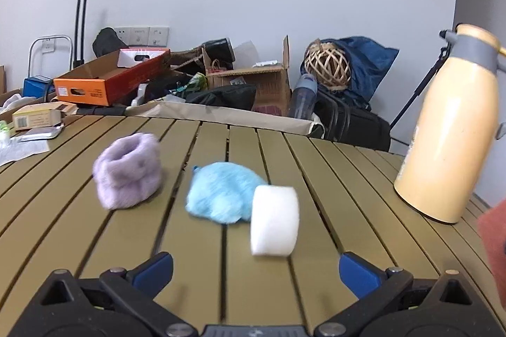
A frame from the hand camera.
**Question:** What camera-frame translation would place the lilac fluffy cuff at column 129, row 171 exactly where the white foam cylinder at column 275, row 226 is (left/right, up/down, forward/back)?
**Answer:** Right: 14.2 centimeters, down: 4.7 centimeters and back: 3.4 centimeters

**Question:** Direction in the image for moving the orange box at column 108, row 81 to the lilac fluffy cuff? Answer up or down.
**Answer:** Down

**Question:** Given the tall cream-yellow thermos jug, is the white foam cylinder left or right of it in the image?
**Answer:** Left

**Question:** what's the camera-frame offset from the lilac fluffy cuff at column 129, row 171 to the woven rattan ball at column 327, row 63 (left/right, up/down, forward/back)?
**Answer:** Right: 39.4 centimeters, up: 46.3 centimeters and forward: 64.9 centimeters

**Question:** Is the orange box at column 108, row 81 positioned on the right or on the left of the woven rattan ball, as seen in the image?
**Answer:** Left

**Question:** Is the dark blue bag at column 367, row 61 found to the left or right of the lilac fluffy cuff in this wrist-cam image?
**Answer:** Right

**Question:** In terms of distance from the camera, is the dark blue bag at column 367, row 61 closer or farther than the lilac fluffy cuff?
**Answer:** Farther

